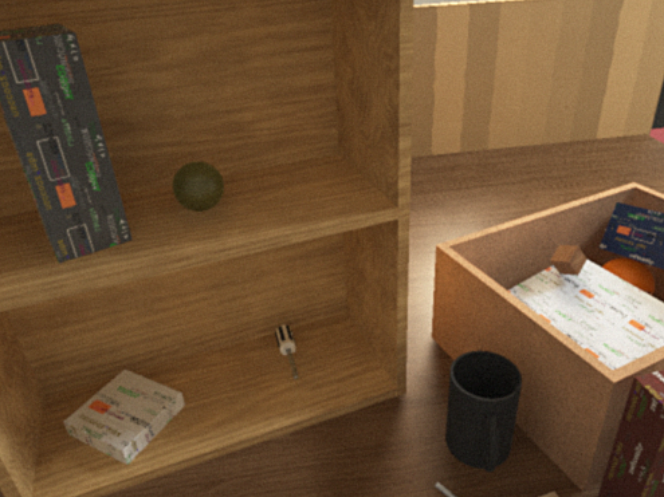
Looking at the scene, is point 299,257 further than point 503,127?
No

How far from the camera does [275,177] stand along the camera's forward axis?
68.8 centimetres

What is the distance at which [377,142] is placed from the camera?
0.61 m

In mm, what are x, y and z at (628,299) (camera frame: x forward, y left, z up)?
(710, -392, -67)

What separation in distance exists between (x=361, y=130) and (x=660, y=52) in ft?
3.97

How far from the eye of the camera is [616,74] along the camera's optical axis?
1436 millimetres

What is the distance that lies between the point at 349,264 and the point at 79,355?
401 mm

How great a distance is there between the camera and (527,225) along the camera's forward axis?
0.81 m

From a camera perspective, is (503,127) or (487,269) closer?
(487,269)

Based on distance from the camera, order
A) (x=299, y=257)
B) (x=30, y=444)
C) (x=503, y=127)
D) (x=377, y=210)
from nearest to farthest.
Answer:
(x=377, y=210)
(x=30, y=444)
(x=299, y=257)
(x=503, y=127)

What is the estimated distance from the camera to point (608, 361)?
64.2 cm

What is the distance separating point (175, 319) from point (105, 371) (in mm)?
124

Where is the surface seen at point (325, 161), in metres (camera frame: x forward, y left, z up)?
(0.725, 0.009, 0.118)

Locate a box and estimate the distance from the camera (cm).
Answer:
[648,449], 51.2 cm

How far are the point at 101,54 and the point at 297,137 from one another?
25.1 centimetres

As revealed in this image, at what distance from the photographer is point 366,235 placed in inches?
28.15

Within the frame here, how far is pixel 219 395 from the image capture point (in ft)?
2.46

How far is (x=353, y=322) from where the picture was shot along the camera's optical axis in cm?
86.9
